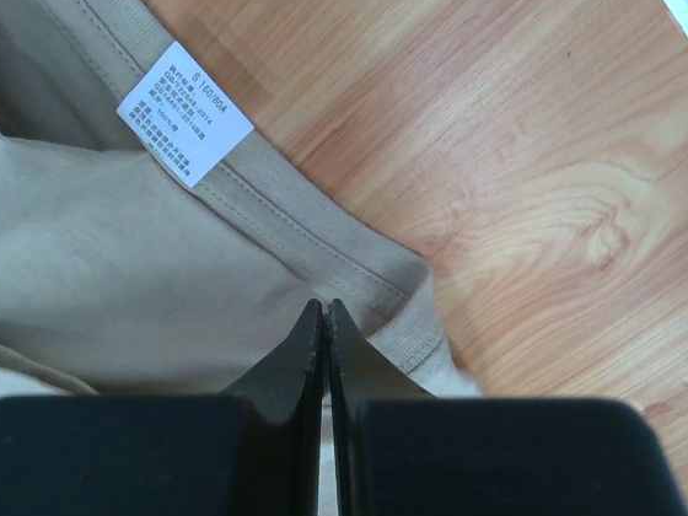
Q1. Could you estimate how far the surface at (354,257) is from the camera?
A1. Around 164 millimetres

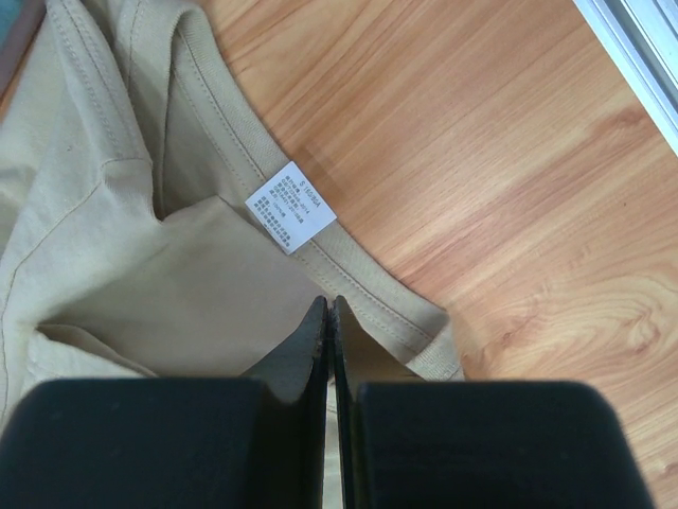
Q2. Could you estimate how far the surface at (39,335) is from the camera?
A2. Around 187 millimetres

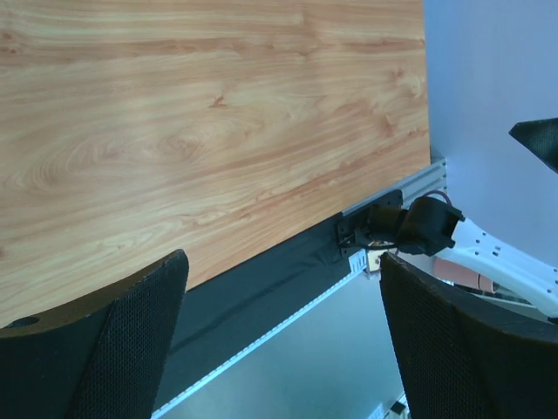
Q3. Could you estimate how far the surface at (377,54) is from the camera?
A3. Around 589 millimetres

